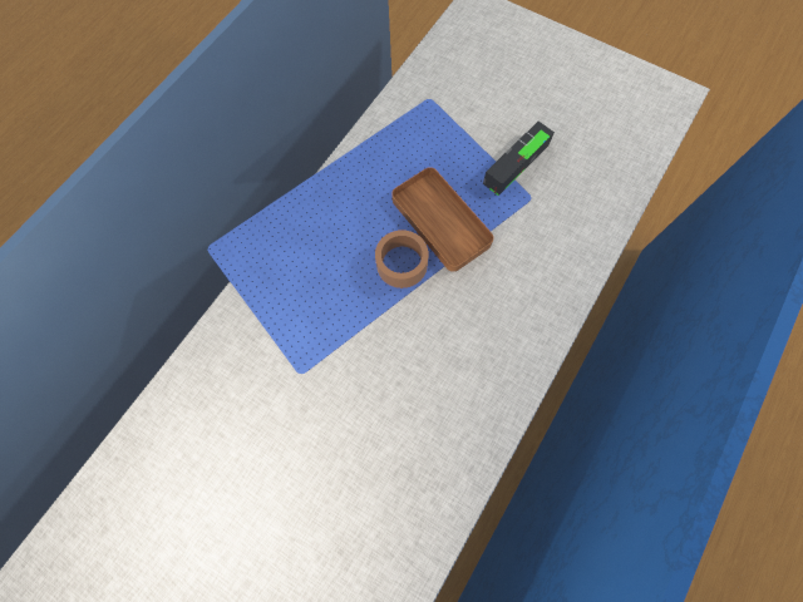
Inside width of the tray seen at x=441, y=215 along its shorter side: 10.4 cm
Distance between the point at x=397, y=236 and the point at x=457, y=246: 12.6 cm
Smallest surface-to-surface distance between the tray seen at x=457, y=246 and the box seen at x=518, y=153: 6.7 cm
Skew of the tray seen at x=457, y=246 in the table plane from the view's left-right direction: 54°
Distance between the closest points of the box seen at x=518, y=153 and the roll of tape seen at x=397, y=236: 19.3 cm
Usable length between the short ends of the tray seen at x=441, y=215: 20.5 cm
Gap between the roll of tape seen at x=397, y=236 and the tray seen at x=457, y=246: 1.5 cm
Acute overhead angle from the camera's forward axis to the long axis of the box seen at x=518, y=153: 47°
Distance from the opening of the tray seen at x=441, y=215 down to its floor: 2.4 cm
